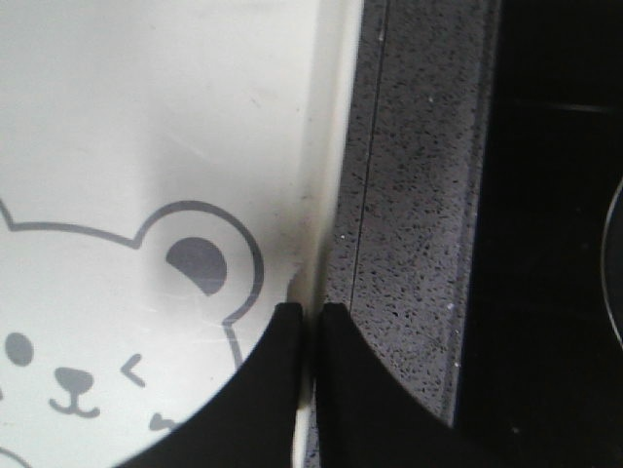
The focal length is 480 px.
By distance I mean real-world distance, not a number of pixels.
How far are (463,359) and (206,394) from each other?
0.556 ft

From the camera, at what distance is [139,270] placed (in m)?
0.136

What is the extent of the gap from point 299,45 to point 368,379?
3.54 inches

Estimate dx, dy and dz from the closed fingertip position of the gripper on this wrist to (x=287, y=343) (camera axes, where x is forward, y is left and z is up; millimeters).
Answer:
(-26, 5, 6)

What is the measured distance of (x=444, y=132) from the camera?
26.9 cm

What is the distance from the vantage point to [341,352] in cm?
9.2

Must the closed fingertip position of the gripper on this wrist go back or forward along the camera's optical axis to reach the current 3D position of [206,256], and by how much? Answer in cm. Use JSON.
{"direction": "forward", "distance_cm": 2.1}

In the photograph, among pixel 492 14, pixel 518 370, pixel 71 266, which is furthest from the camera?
pixel 492 14

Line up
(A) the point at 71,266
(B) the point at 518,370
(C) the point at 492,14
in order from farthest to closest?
(C) the point at 492,14 → (B) the point at 518,370 → (A) the point at 71,266

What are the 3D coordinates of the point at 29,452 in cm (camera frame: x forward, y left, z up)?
(14.6, 8.4, -7.1)

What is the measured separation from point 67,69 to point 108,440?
10.3 cm

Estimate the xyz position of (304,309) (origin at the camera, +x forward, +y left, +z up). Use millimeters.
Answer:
(124, 2, -23)

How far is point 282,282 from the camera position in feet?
0.448

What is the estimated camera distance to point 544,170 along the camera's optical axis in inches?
9.99

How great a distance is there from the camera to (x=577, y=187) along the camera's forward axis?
0.820 ft

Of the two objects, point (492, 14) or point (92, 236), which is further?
point (492, 14)

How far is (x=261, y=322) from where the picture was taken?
5.19 inches

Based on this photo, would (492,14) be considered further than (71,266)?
Yes

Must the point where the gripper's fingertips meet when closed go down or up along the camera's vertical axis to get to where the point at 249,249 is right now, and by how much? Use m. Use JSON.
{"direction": "up", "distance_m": 0.021}

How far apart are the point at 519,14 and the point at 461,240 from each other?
4.97 inches

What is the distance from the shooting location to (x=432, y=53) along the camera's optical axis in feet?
0.899

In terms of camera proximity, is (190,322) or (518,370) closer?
(190,322)

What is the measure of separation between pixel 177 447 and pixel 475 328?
0.219 m

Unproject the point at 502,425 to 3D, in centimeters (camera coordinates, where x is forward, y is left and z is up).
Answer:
(24.7, -9.7, -10.5)

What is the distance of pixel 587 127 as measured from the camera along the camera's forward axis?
252 millimetres

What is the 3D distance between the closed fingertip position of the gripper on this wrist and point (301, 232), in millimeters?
30

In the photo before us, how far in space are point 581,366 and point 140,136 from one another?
23.2 centimetres
